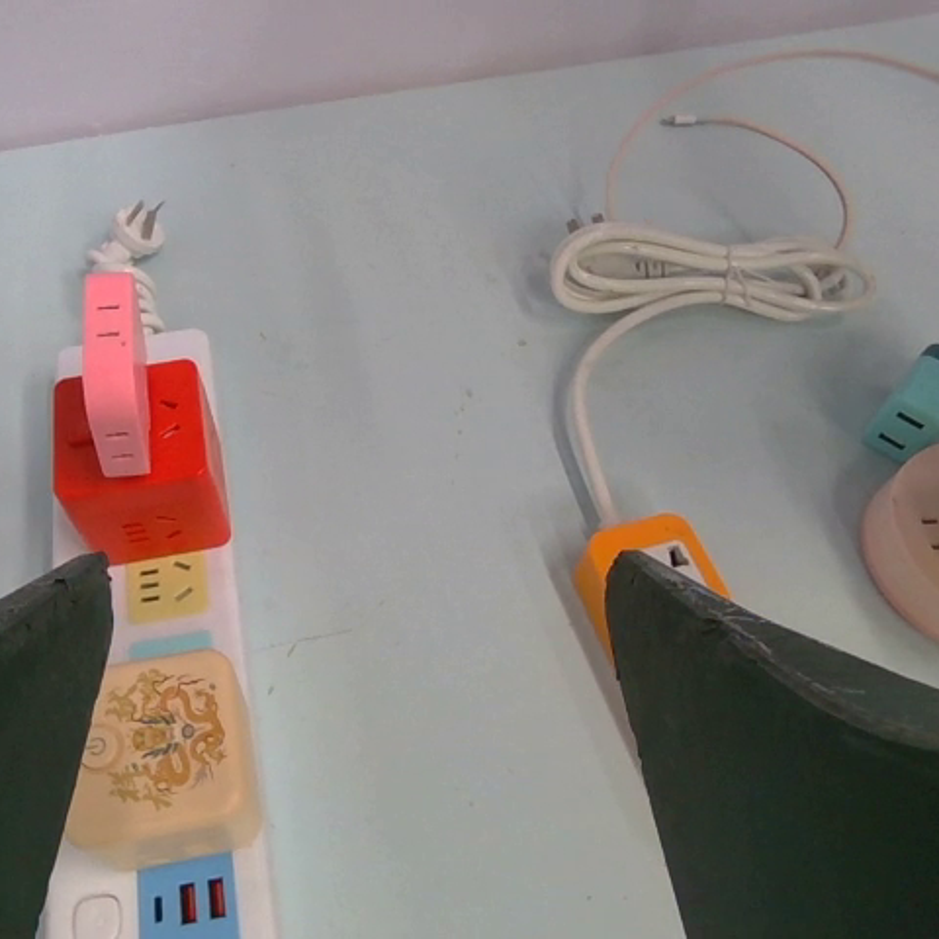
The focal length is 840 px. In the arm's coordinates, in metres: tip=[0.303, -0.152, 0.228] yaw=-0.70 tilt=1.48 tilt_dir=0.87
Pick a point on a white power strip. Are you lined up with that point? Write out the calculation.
White power strip: pixel (98, 894)
Where the gripper would land if lowered straight down: (371, 838)
Offset right in the image ≈ -0.095 m
Offset up in the image ≈ -0.024 m
Image right, in the arm's axes = (cos(yaw), sin(yaw)) = (cos(-0.70), sin(-0.70)) = (0.765, -0.644)
Image up, in the arm's axes = (-sin(yaw), cos(yaw)) = (0.644, 0.765)
Move = offset right × image right + offset up × image up = -0.095 × (0.765, -0.644) + (-0.024) × (0.644, 0.765) = (-0.088, 0.043) m
Goal = tip + move = (0.303, -0.152) + (-0.088, 0.043) = (0.215, -0.109) m
Length of the move = √((-0.088)² + 0.043²) = 0.098 m
Lined up (within 0.02 m)? 0.098 ≥ 0.02, so no
